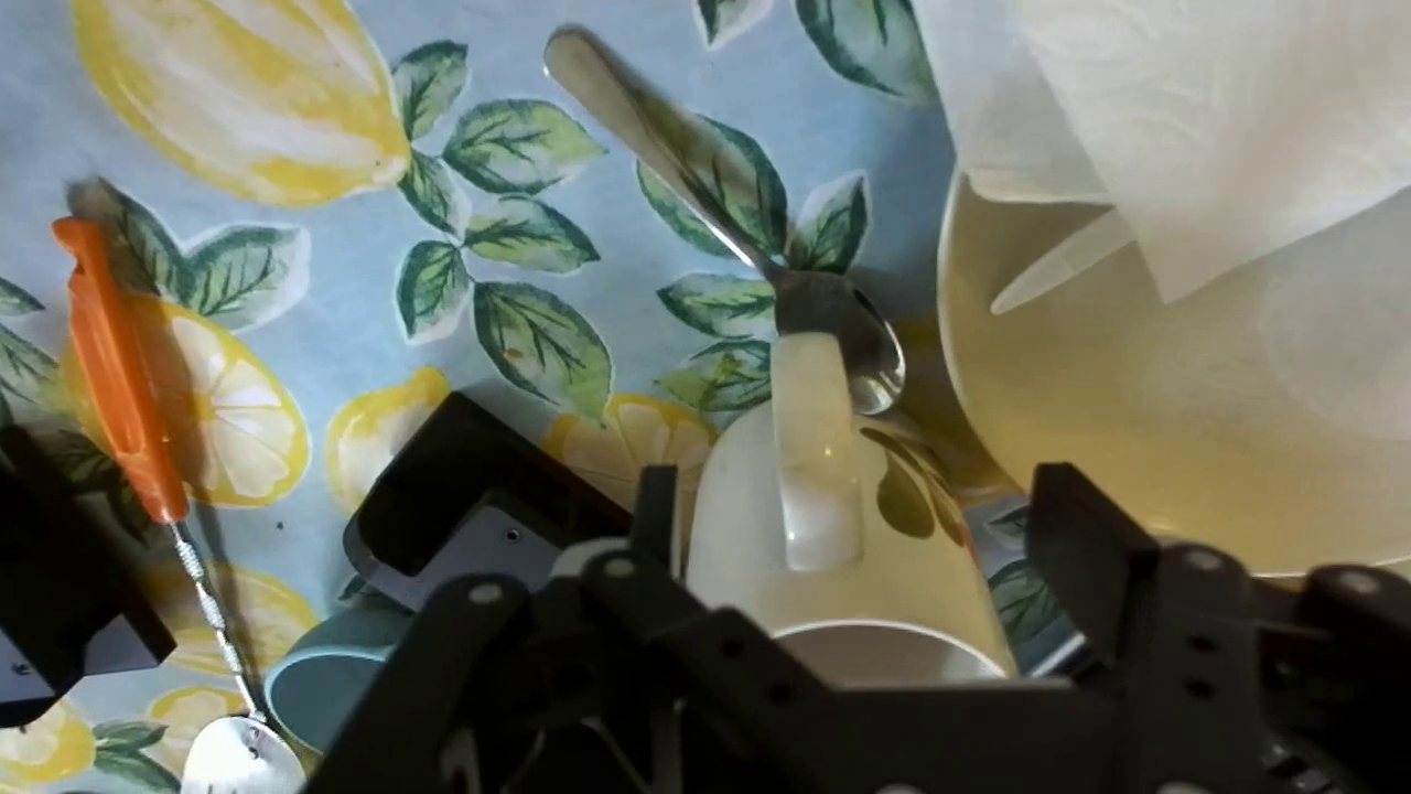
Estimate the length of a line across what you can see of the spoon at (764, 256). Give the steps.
Real span ≈ 13.1 cm
Edges: (550, 38), (899, 393)
Apparent span = √((899 - 550)² + (393 - 38)²) = 498 px
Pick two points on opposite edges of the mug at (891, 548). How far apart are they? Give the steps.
Real span ≈ 9.1 cm
Edges: (719, 438), (998, 617)
Apparent span = √((998 - 719)² + (617 - 438)²) = 331 px
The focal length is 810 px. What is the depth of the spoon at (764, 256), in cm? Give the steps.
Distance = focal length · real span / apparent span = 810 · 13.1 / 498 = 21.3 cm
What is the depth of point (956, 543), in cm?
19.9
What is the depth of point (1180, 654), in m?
0.09
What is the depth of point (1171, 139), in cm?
16.3
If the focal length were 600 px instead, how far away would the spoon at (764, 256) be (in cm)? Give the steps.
Distance = focal length · real span / apparent span = 600 · 13.1 / 498 = 15.8 cm
